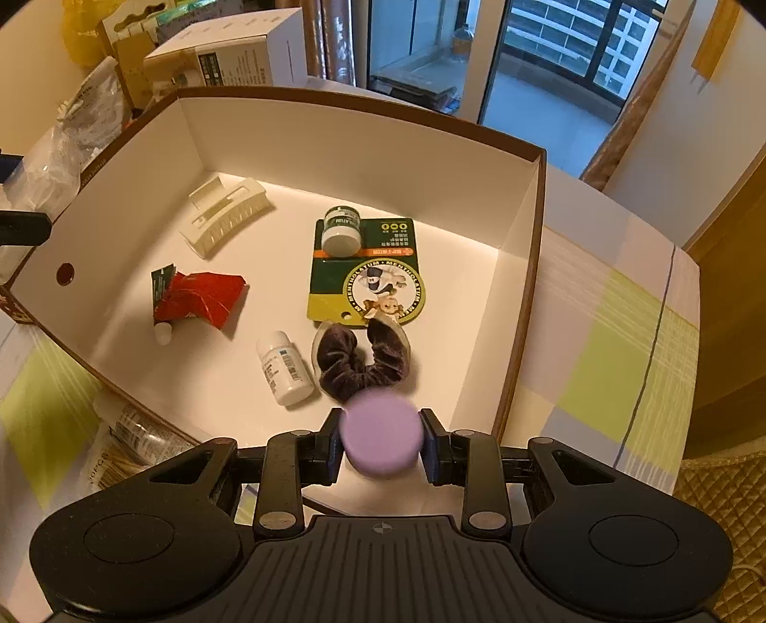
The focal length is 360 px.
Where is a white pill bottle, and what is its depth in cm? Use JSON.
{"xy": [284, 368], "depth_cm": 23.9}
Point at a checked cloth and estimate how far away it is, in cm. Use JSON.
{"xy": [608, 355], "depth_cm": 27.0}
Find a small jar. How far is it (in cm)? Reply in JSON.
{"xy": [342, 233], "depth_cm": 28.1}
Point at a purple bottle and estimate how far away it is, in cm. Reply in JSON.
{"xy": [382, 440], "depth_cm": 10.8}
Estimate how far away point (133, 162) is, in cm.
24.7
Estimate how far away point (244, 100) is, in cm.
25.3
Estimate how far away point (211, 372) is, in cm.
25.4
